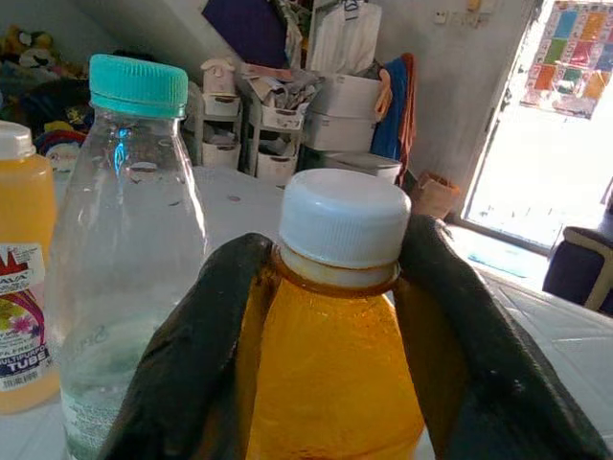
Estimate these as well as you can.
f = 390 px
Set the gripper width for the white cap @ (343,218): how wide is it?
0.026 meters
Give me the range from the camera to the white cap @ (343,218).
0.075 meters
